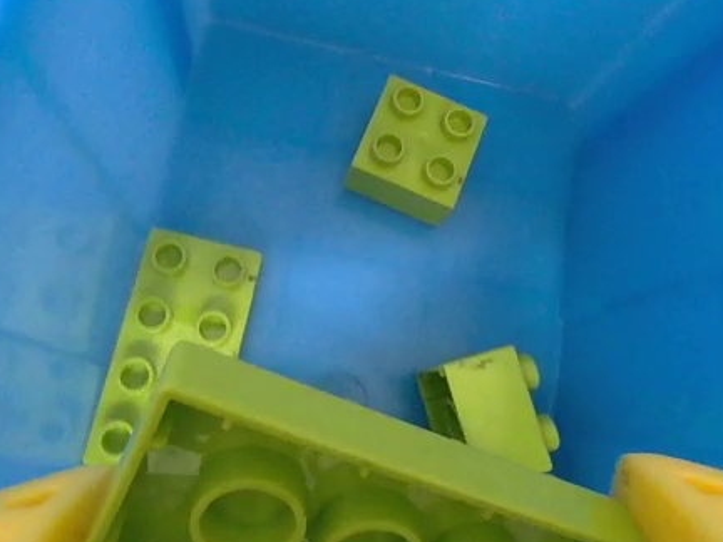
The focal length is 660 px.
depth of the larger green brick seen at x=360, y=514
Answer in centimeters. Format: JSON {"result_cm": 7.9}
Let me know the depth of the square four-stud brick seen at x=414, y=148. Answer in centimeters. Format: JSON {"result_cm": 18.7}
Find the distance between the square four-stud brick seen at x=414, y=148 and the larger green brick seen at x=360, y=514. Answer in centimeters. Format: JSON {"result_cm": 12.7}
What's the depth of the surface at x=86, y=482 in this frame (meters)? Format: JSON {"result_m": 0.085}
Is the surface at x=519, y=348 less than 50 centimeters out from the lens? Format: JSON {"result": true}
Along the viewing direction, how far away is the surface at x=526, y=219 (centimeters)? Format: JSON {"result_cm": 20.7}
